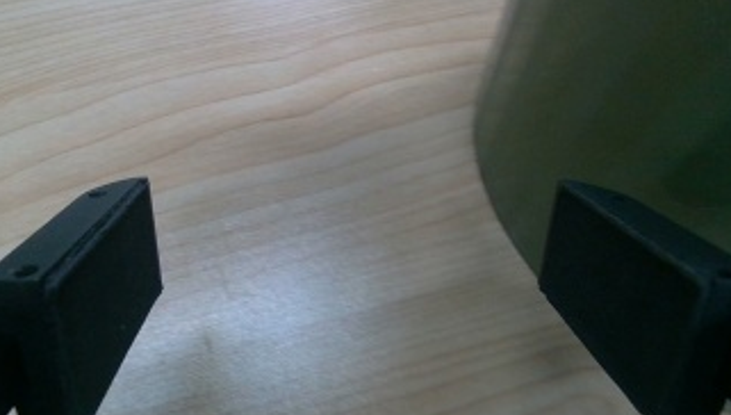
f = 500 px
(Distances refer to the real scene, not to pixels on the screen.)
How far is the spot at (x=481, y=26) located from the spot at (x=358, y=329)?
134 mm

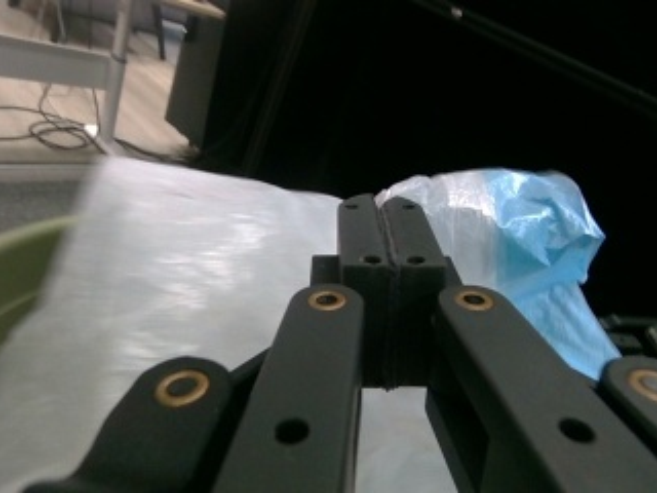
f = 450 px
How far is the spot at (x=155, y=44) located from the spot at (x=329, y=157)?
2538 mm

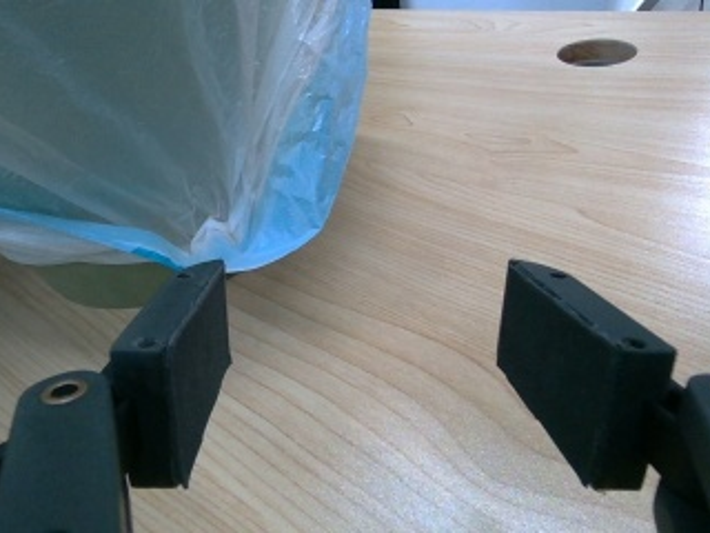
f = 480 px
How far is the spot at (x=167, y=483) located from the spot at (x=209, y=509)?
90 mm

